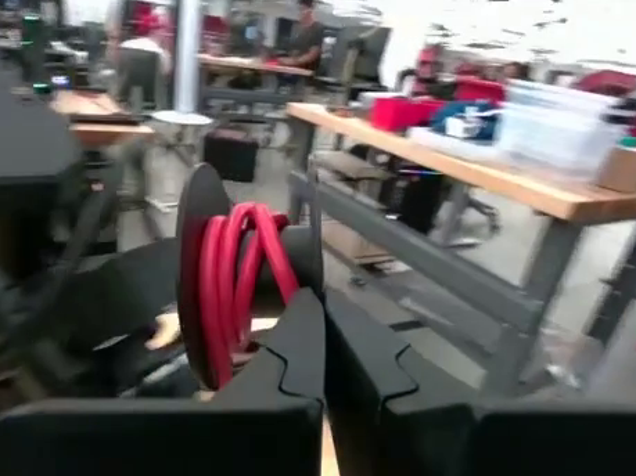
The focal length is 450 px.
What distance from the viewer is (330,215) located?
1.882 m

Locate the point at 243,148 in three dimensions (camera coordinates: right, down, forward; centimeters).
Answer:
(-70.4, -82.9, 411.2)

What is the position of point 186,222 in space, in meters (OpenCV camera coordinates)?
(-0.036, -0.004, 0.118)

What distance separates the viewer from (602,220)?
114.5 cm

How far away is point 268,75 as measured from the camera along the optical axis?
505.7 centimetres

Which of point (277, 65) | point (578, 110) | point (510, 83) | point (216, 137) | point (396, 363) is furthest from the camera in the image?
point (277, 65)

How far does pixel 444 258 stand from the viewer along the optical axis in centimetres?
140.7

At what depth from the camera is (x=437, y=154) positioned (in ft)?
4.368

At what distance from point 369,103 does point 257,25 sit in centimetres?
396.8

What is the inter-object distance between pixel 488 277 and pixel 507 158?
0.332 metres

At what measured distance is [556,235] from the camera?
1.147m

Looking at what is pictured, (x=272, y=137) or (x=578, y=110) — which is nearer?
(x=578, y=110)

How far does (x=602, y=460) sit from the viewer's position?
37mm

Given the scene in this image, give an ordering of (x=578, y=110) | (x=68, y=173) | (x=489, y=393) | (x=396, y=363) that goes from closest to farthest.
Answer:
(x=396, y=363) < (x=68, y=173) < (x=578, y=110) < (x=489, y=393)

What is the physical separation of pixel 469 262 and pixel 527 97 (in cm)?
47.9

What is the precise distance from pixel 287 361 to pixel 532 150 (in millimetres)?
1278

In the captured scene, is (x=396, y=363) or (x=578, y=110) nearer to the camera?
(x=396, y=363)

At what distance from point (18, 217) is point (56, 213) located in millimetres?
16

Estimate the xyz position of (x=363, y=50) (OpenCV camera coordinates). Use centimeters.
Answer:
(36.6, -155.1, 374.2)

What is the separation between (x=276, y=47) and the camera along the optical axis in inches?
204.37

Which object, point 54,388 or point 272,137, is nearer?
point 54,388

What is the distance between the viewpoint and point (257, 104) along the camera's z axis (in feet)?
16.989

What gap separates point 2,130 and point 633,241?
1.806 meters
